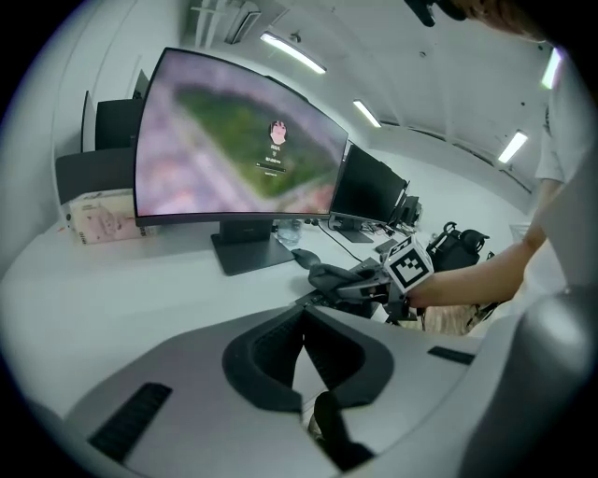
Q1. For this image, determine the depth of point (257,197). Round it. Say it as you would aloud.
A1. Thirty-one centimetres.

Q2. What's the z-distance of point (306,236) from the camera? Round it. Say it as you would aloud.
A2. Sixty-two centimetres.

Q3. Compute the depth of point (404,146) in camera coordinates. Round it. Say it as you would aloud.
A3. Three hundred fourteen centimetres.

Q4. Is point (301,224) or is point (257,295) the farther one from the camera?
A4. Point (301,224).

Q5. Work out how far point (227,243) is from the camera's viewpoint. Round it. Say it as you would aloud.
A5. Thirty-nine centimetres.

Q6. If I'm looking through this camera, how far away is point (209,131)? Round it. Say it as you would aloud.
A6. Nineteen centimetres.

